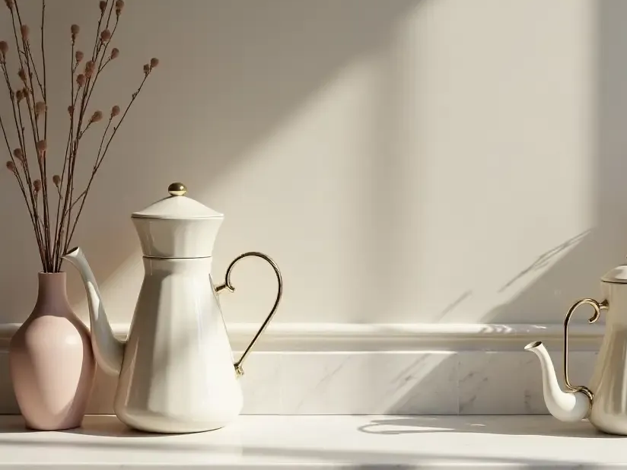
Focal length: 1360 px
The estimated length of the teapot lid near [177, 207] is 0.1m.
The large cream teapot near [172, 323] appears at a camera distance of 1.4m.
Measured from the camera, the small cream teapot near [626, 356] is 1.4m away.
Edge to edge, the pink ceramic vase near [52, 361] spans 0.1m.
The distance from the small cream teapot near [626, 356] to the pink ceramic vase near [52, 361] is 0.6m.
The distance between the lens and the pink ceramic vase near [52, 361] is 1.4m.
